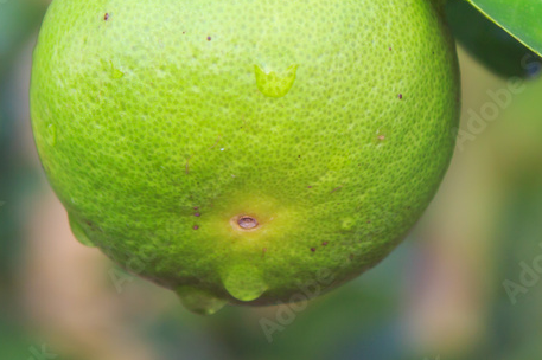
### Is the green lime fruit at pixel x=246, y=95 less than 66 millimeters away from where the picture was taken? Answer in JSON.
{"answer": false}

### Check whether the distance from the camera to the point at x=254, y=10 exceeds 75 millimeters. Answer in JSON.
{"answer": true}

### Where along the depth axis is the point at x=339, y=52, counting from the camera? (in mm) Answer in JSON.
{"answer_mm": 164}

